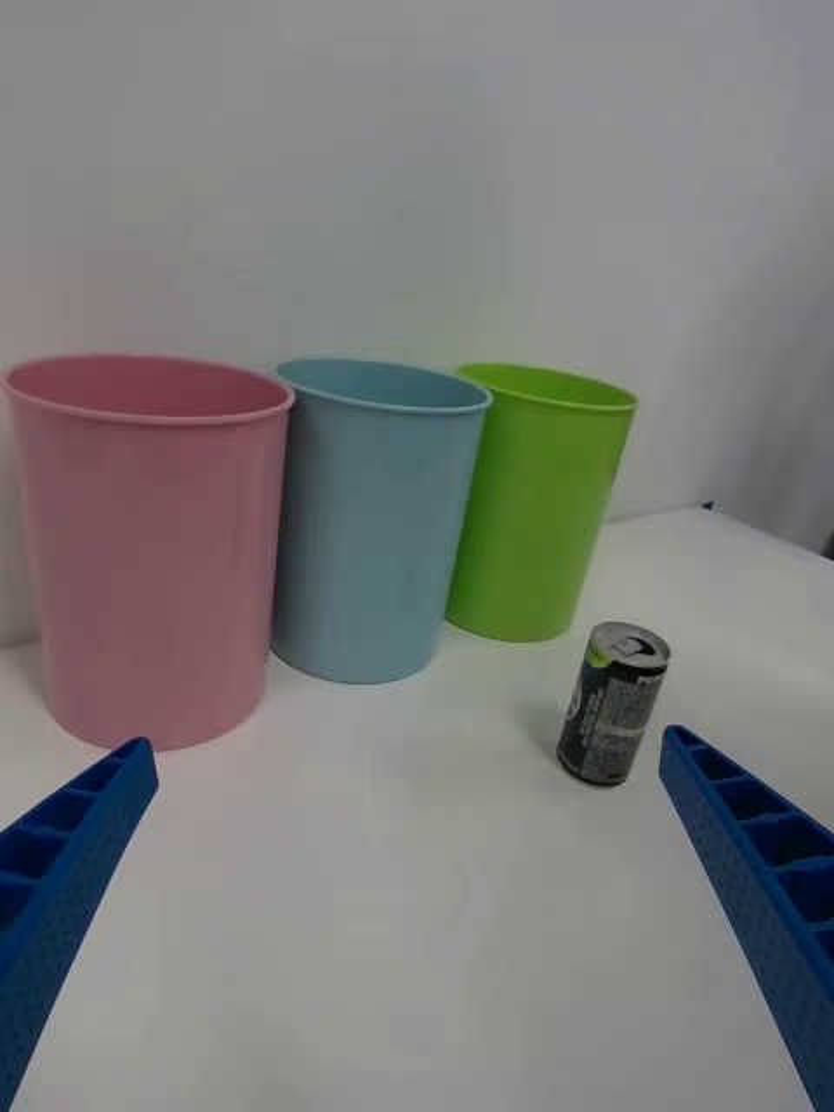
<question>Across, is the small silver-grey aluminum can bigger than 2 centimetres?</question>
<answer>yes</answer>
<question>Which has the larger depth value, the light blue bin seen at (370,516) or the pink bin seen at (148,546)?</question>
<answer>the light blue bin</answer>
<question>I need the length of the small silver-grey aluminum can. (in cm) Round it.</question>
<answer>11 centimetres</answer>
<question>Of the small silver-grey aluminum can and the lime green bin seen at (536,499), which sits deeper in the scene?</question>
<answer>the lime green bin</answer>
